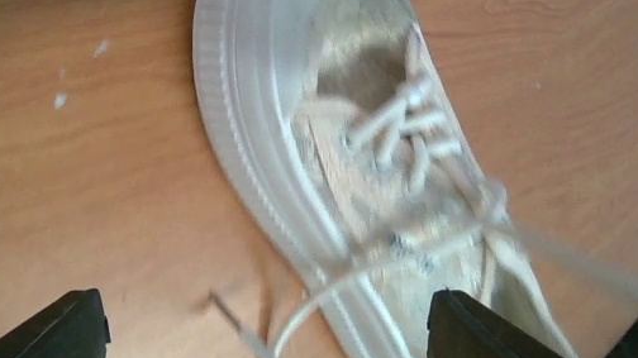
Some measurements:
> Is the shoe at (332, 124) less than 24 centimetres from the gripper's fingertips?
yes
